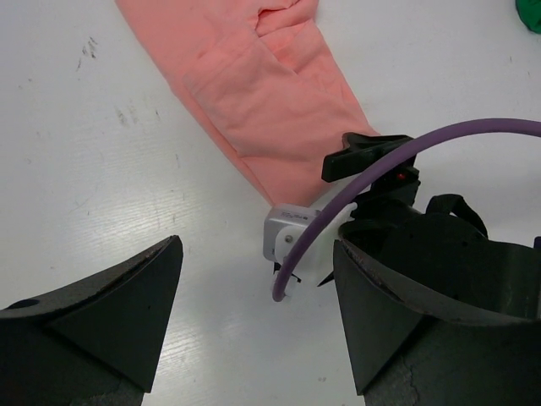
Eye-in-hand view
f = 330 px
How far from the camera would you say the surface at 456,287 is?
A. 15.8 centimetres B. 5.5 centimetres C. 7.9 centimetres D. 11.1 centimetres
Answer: A. 15.8 centimetres
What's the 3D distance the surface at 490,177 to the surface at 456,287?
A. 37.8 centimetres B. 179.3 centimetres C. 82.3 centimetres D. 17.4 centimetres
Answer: A. 37.8 centimetres
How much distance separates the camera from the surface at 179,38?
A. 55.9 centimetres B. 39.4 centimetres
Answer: B. 39.4 centimetres
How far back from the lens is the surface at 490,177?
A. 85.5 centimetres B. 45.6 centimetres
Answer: B. 45.6 centimetres
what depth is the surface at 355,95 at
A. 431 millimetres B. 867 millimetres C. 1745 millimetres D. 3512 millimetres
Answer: A. 431 millimetres
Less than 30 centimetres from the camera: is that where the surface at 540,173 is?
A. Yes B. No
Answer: B. No
